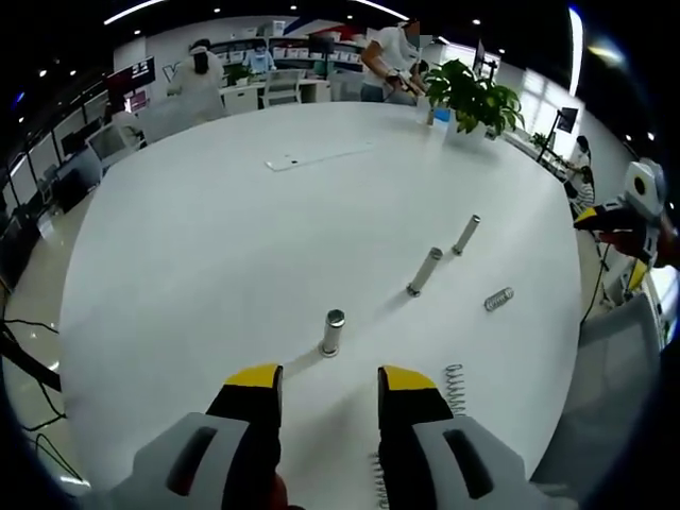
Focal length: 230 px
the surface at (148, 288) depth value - 0.190 metres
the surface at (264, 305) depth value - 0.196 metres
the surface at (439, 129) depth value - 0.775 metres
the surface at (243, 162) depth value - 0.383 metres
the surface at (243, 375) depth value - 0.091 metres
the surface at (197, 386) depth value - 0.140 metres
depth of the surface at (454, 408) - 0.142 metres
